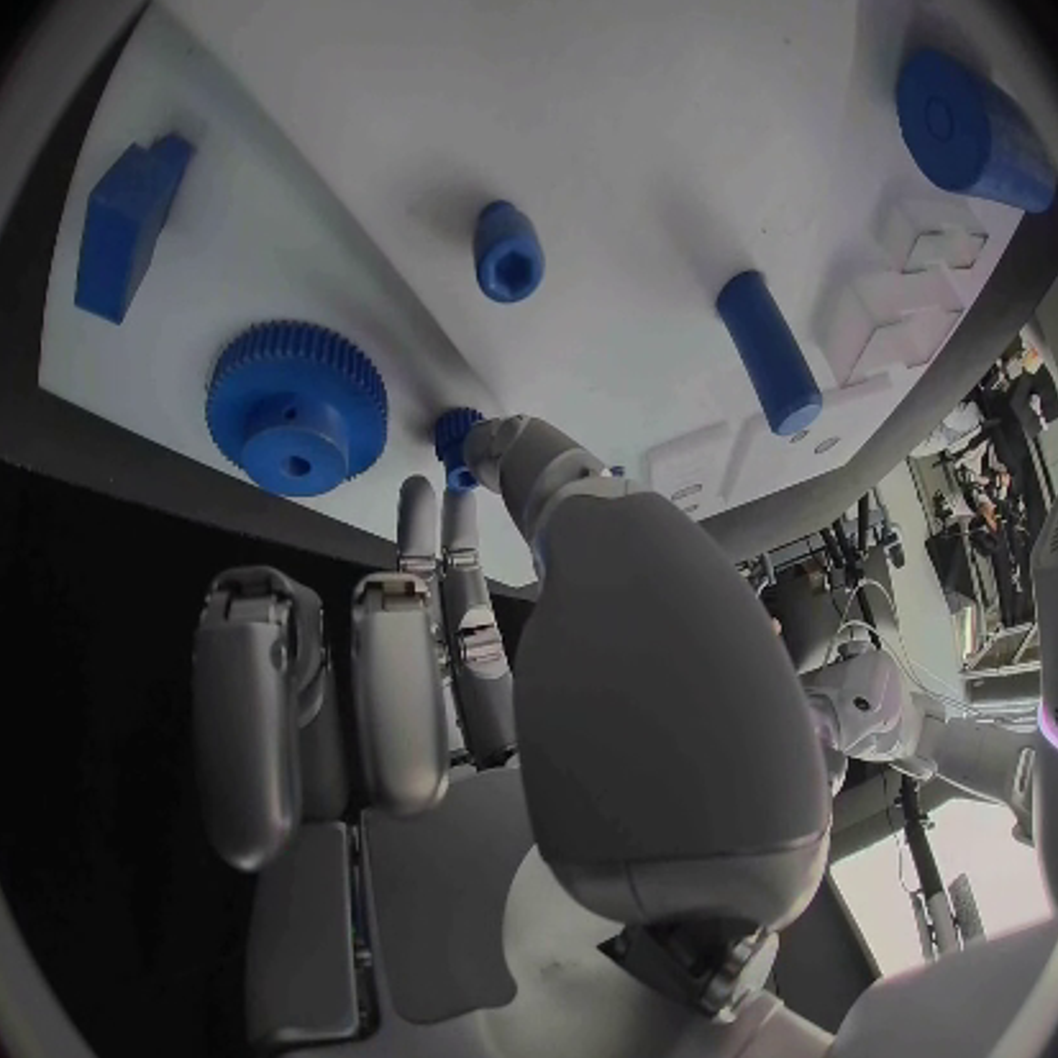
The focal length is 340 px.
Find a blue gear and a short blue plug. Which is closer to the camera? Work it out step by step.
Blue gear: at (298, 403), depth ~ 8.1 cm
Short blue plug: at (508, 249), depth ~ 5.1 cm
Depths: 5.1 < 8.1
Answer: short blue plug
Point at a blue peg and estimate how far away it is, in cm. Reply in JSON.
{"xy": [769, 347], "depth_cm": 7.2}
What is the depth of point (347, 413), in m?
0.094
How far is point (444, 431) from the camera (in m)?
0.124
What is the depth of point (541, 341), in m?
0.091
